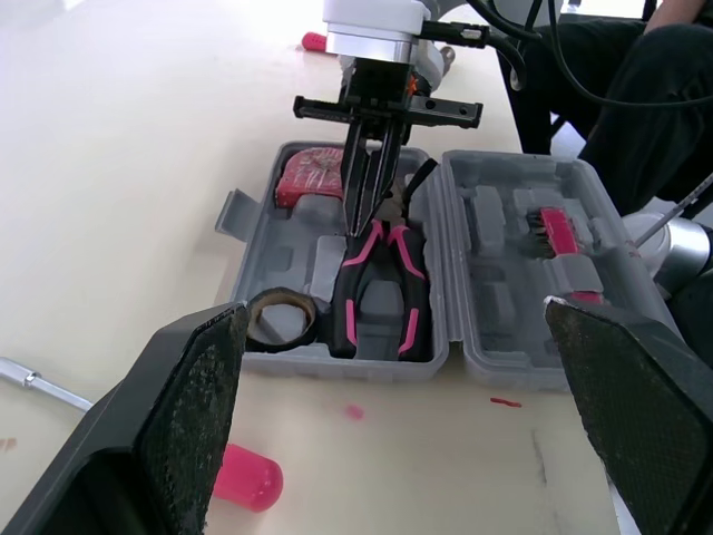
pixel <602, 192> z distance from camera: 31 centimeters
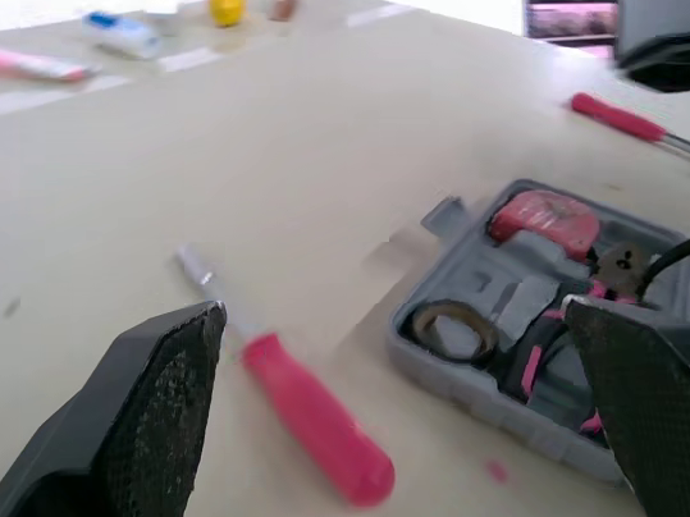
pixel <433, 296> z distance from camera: 24 centimeters
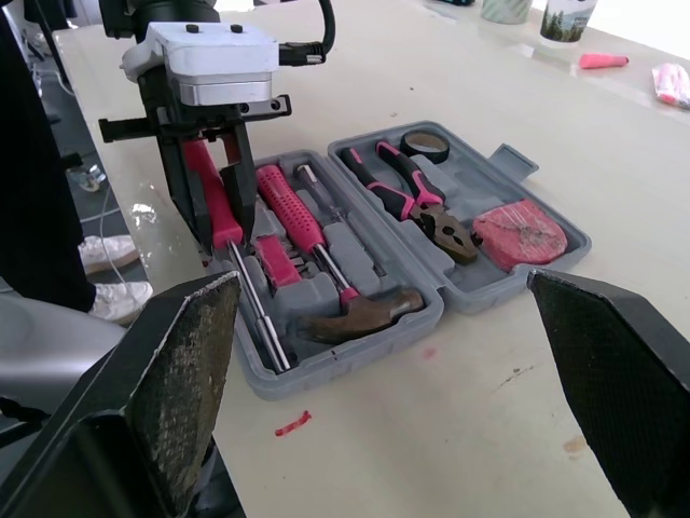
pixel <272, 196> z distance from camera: 32 centimeters
